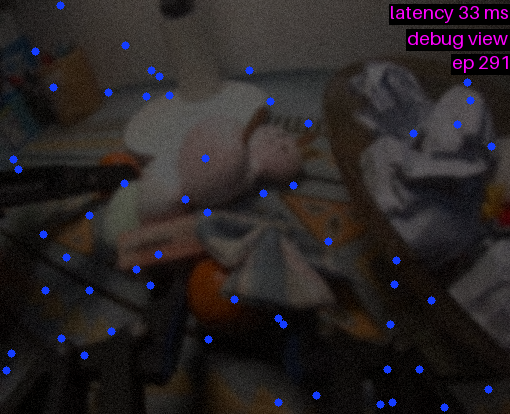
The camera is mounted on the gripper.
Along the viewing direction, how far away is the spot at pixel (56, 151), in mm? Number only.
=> 295
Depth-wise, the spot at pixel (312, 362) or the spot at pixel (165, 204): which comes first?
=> spot at pixel (312, 362)
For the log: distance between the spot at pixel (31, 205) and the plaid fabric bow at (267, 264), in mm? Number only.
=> 299
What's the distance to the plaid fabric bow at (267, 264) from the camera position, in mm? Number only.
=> 81
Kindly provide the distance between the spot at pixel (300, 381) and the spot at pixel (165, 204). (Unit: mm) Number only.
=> 100
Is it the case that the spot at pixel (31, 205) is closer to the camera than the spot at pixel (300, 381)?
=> No
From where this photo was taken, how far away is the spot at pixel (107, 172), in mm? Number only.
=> 151
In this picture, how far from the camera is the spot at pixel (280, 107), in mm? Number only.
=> 269
